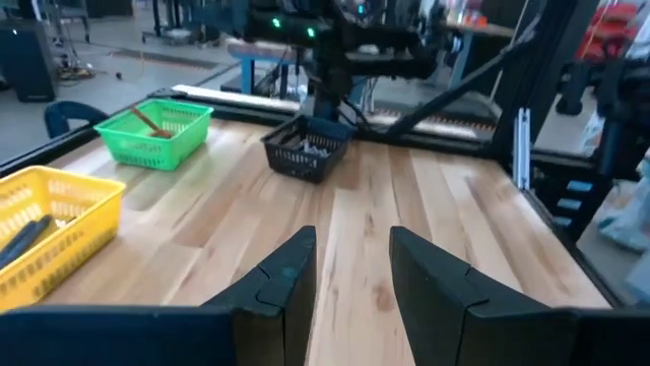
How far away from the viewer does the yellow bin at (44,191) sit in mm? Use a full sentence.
The camera's distance to the yellow bin comes out to 354 mm.

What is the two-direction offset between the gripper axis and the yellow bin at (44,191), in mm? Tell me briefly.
Move 319 mm left and 71 mm down.

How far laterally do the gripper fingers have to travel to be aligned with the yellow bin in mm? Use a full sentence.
Measured sideways from the fingers, the position of the yellow bin is 319 mm left.

